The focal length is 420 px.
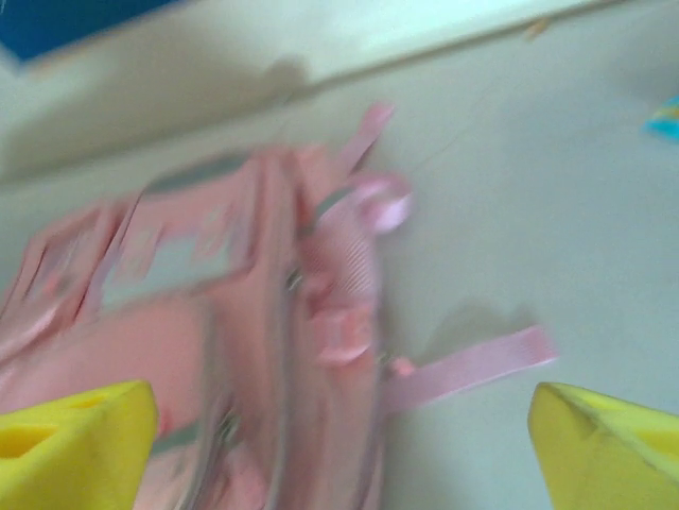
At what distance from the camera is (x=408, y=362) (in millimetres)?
310

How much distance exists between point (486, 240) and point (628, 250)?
0.096 meters

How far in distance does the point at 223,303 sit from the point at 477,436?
0.617 feet

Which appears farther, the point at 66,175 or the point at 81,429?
the point at 66,175

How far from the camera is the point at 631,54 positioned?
1.199 ft

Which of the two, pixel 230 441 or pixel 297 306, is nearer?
pixel 230 441

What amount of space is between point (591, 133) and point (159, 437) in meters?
0.381

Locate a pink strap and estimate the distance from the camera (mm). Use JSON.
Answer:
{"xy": [467, 367], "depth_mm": 294}

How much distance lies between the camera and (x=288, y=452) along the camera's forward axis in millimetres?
218

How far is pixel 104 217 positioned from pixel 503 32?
1.447 feet

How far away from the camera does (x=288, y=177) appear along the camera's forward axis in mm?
352

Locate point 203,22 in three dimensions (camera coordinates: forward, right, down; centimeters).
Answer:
(44.4, -14.3, -24.8)

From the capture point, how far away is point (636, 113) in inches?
13.26

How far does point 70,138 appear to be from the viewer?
600 mm

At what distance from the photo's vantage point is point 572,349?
0.277 metres

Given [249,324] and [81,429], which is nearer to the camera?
[81,429]

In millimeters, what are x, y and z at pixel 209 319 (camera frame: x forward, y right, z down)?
(243, -74, 38)

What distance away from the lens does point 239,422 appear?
21.0 cm
